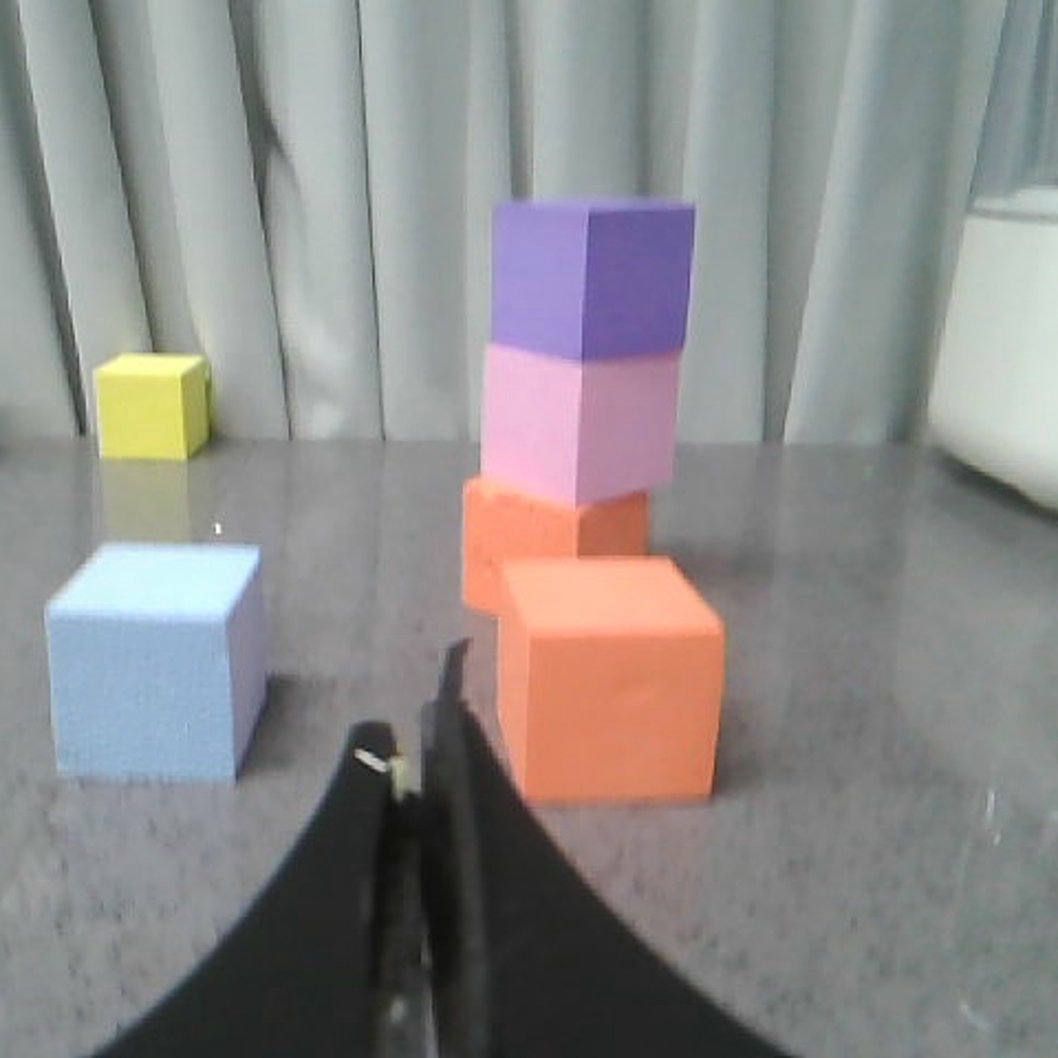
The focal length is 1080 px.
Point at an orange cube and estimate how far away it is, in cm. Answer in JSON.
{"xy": [611, 649], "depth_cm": 33.7}
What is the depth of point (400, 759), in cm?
10.2
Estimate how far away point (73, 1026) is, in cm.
26.3
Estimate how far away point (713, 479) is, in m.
0.70
